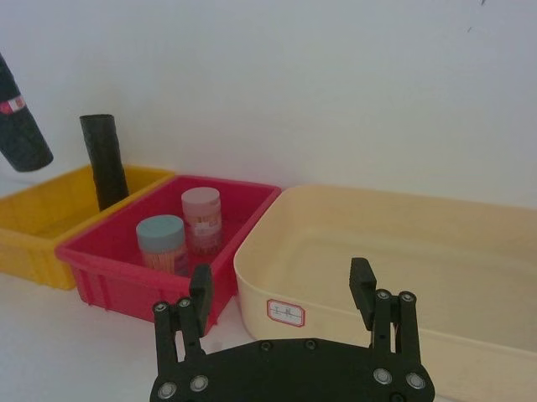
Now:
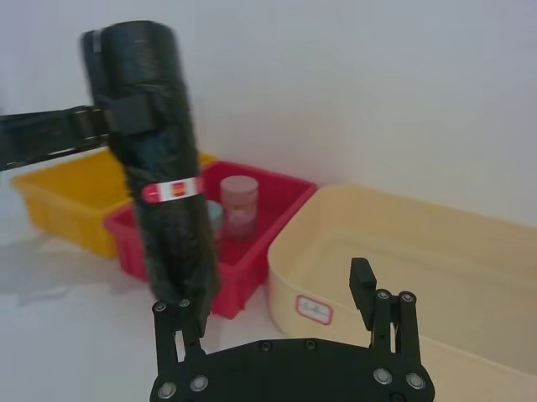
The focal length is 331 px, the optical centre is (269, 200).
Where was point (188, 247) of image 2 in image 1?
moved
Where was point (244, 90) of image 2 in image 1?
[195, 100]
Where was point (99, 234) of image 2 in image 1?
[54, 265]
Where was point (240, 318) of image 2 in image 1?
[213, 333]
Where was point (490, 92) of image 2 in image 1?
[431, 79]
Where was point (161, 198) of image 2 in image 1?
moved
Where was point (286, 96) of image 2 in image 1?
[238, 103]
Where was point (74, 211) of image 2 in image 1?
[22, 244]
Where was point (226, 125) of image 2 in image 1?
[182, 138]
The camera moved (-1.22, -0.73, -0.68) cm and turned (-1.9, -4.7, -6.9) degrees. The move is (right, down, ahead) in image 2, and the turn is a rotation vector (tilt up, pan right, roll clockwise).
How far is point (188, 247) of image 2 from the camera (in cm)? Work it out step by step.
Same point in image 1: it moved, so can't triangulate
Depth by eye ≈ 18.8 cm
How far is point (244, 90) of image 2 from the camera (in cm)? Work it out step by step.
Same point in image 1: (195, 100)
Lens distortion: small
Corrected for the turn = (195, 100) rotated by (1.9, 4.7, 6.9) degrees = (235, 83)
Disparity in x = 235 - 244 = -9 px, too small to triangulate
Depth by eye ≈ 49.4 cm
